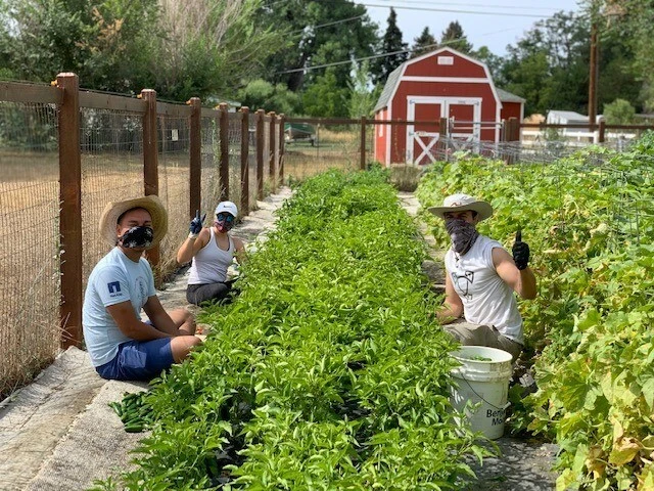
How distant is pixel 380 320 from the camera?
4.72 m

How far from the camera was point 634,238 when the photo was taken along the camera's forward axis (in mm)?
5309

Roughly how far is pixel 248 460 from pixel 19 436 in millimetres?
1842

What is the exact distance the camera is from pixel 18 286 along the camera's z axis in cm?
563

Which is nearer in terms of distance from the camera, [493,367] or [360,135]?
[493,367]

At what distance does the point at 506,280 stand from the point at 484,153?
58.3 ft

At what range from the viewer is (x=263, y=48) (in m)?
35.2

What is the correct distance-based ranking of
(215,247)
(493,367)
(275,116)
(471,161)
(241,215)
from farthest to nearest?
1. (275,116)
2. (241,215)
3. (471,161)
4. (215,247)
5. (493,367)

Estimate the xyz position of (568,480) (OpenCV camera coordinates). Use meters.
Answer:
(1.07, 1.04, 4.00)

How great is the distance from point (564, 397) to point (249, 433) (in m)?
1.48

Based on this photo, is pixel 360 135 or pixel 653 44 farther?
pixel 653 44

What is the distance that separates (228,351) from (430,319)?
1.53m

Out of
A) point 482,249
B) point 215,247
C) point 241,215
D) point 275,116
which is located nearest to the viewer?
point 482,249

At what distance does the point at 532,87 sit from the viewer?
7025 cm

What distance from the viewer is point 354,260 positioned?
6.23 m

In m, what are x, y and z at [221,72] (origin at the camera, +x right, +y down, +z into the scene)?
(-3.50, -5.74, 29.97)

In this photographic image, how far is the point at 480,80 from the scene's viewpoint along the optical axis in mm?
34688

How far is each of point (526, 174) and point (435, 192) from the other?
2737mm

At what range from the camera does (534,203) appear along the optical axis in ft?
23.8

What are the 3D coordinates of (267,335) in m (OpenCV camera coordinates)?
(-0.31, 0.47, 4.76)

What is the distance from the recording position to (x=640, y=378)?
344 cm

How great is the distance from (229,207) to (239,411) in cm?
406

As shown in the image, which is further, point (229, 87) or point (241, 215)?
point (229, 87)
